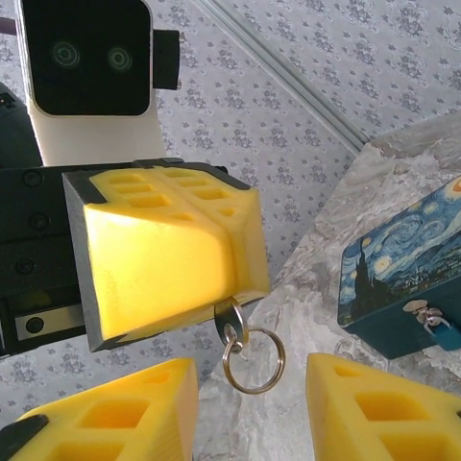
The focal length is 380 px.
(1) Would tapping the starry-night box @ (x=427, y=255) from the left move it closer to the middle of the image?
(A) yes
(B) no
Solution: B
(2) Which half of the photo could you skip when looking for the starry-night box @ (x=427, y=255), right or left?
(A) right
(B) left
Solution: B
